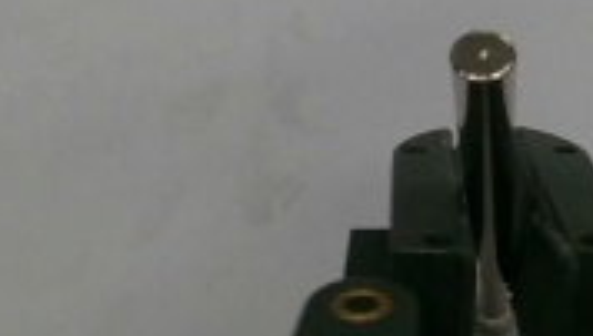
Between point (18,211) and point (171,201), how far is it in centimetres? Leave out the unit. 3.3
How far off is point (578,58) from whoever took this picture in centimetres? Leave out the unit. 14.4
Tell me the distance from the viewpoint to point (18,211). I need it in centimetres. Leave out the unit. 15.9
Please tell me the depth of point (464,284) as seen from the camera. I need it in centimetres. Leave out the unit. 7.6
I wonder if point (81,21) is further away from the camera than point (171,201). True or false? True.
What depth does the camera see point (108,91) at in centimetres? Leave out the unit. 17.1
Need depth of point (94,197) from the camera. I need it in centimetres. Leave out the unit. 15.6
